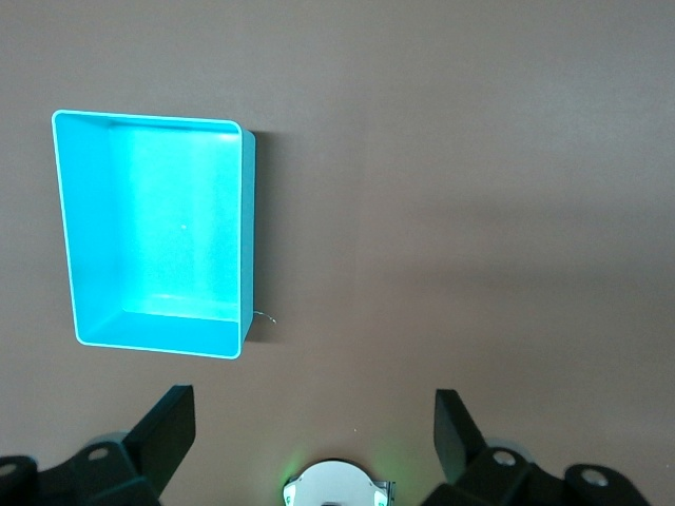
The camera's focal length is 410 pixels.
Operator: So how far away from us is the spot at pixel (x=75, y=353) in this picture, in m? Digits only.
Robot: 0.706
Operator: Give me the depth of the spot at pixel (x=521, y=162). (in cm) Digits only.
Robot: 58.6
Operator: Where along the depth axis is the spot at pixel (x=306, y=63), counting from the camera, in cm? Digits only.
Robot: 56.8
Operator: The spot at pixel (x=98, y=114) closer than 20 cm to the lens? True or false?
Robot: False.
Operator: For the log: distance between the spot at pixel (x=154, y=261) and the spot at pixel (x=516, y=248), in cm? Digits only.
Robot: 56.7
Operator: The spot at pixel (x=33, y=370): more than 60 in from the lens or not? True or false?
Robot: False.
